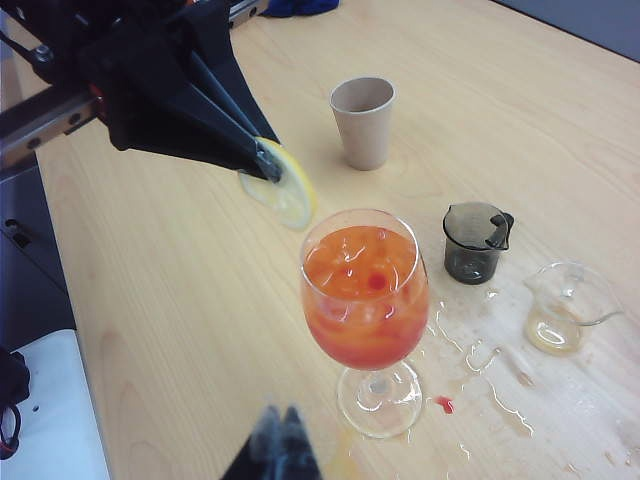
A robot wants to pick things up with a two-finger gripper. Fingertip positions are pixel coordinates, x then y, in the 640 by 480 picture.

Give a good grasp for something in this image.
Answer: [[431, 247], [523, 233]]

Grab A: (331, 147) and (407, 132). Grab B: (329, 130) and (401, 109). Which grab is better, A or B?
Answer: B

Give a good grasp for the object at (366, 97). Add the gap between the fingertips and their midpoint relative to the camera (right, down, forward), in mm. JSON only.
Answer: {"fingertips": [[326, 120], [401, 110]], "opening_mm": 90, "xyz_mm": [46, -147, 544]}

